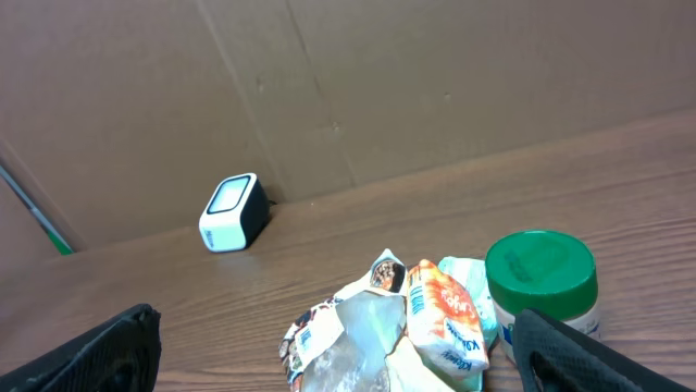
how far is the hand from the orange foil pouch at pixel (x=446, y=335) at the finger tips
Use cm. The gap is 17.0 centimetres.
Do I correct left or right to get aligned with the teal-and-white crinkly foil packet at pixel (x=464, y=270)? Right.
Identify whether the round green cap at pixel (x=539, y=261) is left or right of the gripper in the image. Right, I think.
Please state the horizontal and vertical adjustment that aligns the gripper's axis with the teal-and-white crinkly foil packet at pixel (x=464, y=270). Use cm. The sideways and vertical offset from the gripper's axis to the teal-and-white crinkly foil packet at pixel (x=464, y=270) is 10.7 centimetres to the right and 12.3 centimetres down.
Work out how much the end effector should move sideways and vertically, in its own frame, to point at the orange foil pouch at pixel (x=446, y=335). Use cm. The alignment correction needed for the orange foil pouch at pixel (x=446, y=335) in the gripper frame is 6.8 centimetres to the right and 11.4 centimetres down.
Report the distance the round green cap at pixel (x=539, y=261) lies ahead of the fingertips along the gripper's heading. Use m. The round green cap at pixel (x=539, y=261): 0.121 metres.
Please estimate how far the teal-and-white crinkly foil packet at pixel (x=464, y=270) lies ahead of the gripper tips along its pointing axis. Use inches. The teal-and-white crinkly foil packet at pixel (x=464, y=270) is 7.4 inches ahead.
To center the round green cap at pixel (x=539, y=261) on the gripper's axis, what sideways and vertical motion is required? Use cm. To center the round green cap at pixel (x=539, y=261) on the tool axis, the gripper moves 12.8 centimetres to the right and 6.5 centimetres down.
